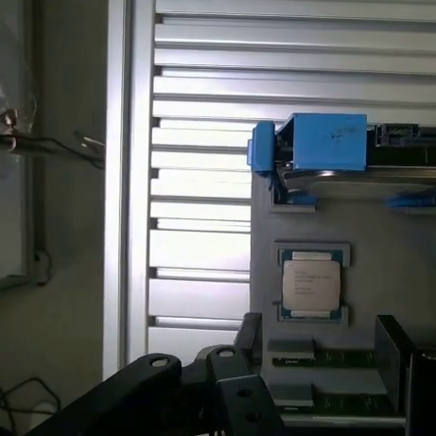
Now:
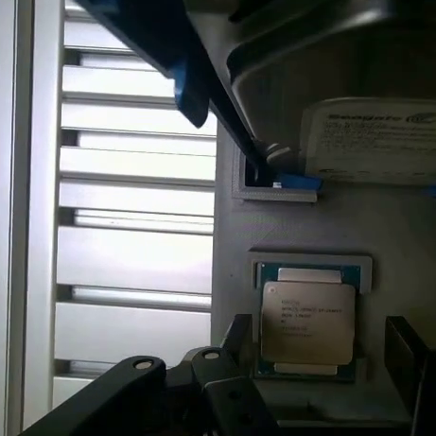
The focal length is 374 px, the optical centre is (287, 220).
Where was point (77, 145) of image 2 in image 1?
[159, 177]
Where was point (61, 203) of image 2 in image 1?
[151, 215]
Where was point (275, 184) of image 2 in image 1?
[289, 201]
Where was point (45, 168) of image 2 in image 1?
[141, 193]
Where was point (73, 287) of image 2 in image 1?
[157, 269]
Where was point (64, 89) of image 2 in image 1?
[153, 142]
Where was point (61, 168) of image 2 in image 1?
[152, 193]
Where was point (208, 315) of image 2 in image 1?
[248, 285]
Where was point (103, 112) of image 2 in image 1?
[178, 156]
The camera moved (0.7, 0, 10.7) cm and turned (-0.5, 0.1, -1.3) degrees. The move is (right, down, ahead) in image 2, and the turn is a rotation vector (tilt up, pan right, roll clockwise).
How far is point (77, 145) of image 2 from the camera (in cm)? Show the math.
In image 1: (159, 177)
Lens distortion: small
Without the rotation = (159, 177) rotated by (0.5, -0.1, 1.3) degrees = (159, 171)
Shift in x = 159 - 77 = 82 px
Pixels from centre = 159 - 287 = -128 px
Depth = (focal length * move right - pixels from centre * move ahead) / shift = (374 * 0.7 - (-128) * 10.7) / 82 = (261.8 - (-1369.6)) / 82 = 1631.4 / 82 = 19.9 cm
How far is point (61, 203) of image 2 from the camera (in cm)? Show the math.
In image 1: (151, 215)
Lens distortion: small
Without the rotation = (151, 215) rotated by (0.5, -0.1, 1.3) degrees = (150, 209)
Shift in x = 150 - 61 = 89 px
Pixels from centre = 150 - 287 = -137 px
Depth = (focal length * move right - pixels from centre * move ahead) / shift = (374 * 0.7 - (-137) * 10.7) / 89 = (261.8 - (-1465.9)) / 89 = 1727.7 / 89 = 19.4 cm
